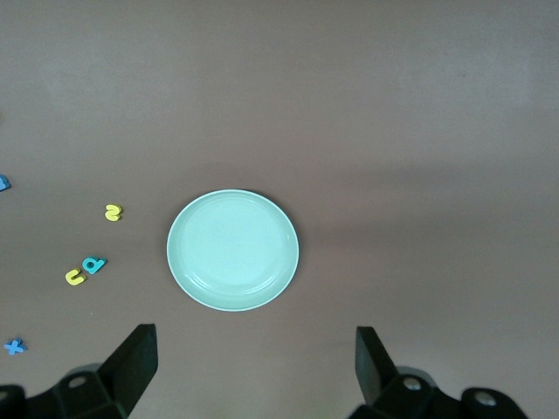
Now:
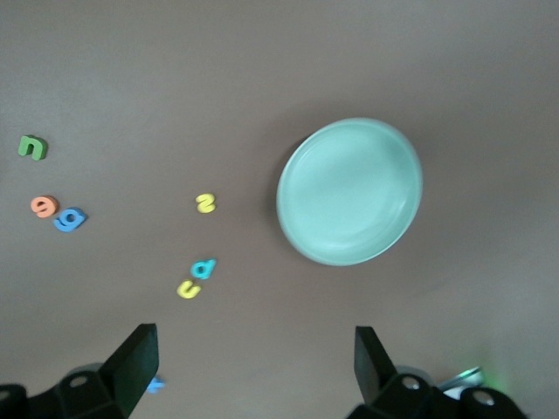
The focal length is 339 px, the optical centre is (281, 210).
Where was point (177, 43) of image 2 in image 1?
[132, 81]
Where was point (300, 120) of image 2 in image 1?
[213, 177]
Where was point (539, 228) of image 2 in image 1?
[401, 343]
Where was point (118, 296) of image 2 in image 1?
[13, 260]
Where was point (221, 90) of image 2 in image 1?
[156, 129]
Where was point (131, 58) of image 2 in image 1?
[91, 79]
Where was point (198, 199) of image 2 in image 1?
[108, 207]
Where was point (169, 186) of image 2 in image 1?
[88, 188]
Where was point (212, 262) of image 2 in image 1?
[102, 262]
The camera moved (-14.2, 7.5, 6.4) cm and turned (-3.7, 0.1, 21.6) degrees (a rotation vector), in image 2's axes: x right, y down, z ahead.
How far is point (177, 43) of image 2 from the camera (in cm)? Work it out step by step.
Match in image 1: (132, 81)
Lens distortion: small
Corrected for the turn = (132, 81) rotated by (3.7, -0.1, -21.6) degrees = (86, 122)
Disparity in x = 86 - 177 = -91 px
Pixels from centre = 86 - 281 = -195 px
Depth = (focal length * move right - pixels from centre * move ahead) / disparity = (339 * (-14.2) - (-195) * 6.4) / (-91) = (-4813.8 - (-1248)) / (-91) = -3565.8 / (-91) = 39.2 cm
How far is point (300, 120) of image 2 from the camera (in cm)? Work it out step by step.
Match in image 1: (213, 177)
Lens distortion: small
Corrected for the turn = (213, 177) rotated by (3.7, -0.1, -21.6) degrees = (200, 183)
Disparity in x = 200 - 300 = -100 px
Pixels from centre = 200 - 281 = -81 px
Depth = (focal length * move right - pixels from centre * move ahead) / disparity = (339 * (-14.2) - (-81) * 6.4) / (-100) = (-4813.8 - (-518.4)) / (-100) = -4295.4 / (-100) = 43.0 cm
